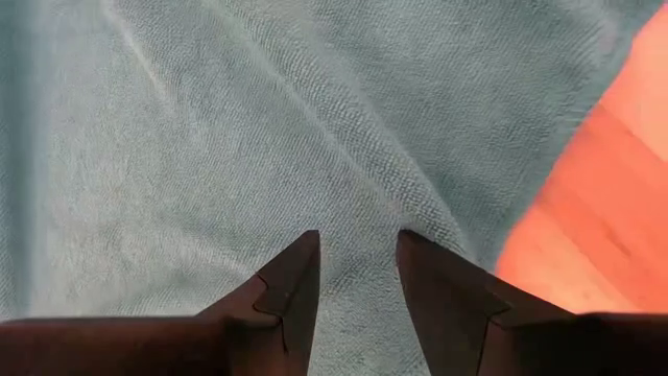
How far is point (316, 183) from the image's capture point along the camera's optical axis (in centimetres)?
11.8

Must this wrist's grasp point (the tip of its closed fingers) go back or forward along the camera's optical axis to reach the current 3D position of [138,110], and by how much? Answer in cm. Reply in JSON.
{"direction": "forward", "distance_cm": 3.2}

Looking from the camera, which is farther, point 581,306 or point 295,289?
point 581,306

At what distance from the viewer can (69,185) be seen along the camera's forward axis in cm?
15.6

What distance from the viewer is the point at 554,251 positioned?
0.331 ft

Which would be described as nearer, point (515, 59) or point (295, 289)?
point (295, 289)

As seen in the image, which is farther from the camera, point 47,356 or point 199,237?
point 199,237

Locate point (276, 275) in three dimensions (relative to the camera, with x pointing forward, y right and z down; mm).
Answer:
(72, -12, 18)

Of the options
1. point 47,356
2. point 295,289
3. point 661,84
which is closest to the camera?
point 47,356

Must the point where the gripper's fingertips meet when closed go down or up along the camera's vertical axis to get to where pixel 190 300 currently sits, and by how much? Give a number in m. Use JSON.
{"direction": "down", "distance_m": 0.027}

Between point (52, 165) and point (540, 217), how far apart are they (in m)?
0.205

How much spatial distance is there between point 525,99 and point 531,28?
2.0cm

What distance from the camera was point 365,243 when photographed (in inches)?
4.48

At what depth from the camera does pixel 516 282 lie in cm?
10.4

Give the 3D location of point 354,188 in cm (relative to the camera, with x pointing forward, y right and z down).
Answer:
(11.3, 0.7, 0.0)

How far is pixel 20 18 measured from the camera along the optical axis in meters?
0.156

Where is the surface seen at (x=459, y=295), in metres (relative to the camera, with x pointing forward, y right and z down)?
(0.067, 0.025, 0.021)

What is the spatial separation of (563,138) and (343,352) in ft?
0.321

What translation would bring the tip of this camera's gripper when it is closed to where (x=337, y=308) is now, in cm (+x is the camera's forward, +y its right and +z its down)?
(0.8, -0.9, 2.3)

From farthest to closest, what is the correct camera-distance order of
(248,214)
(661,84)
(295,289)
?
(248,214), (661,84), (295,289)

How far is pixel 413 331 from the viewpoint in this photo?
0.367 ft

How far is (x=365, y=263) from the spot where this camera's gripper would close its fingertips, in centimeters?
0.8

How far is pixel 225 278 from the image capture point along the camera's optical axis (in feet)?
0.429

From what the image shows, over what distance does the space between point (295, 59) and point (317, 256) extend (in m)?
0.066

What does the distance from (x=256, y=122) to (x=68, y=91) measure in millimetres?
100

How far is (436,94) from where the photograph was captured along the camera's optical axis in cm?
10.5

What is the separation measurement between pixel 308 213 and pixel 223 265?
4.1cm
